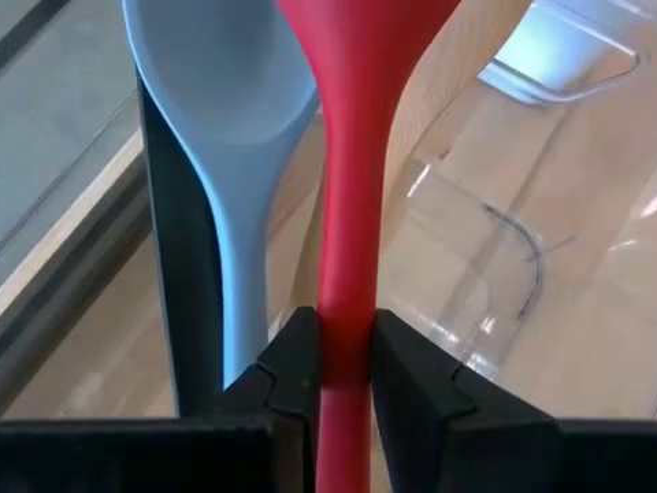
(1) Work out how far the spot at pixel (550, 119) is from the camera's viewpoint.
Solution: Approximately 228 mm.
(2) Tell me the distance from the viewpoint to the spot at pixel (622, 180).
Solution: Approximately 220 mm.
(3) Give an estimate of the distance between the spot at pixel (550, 119) and the grey spoon at (219, 110).
Solution: Approximately 187 mm.
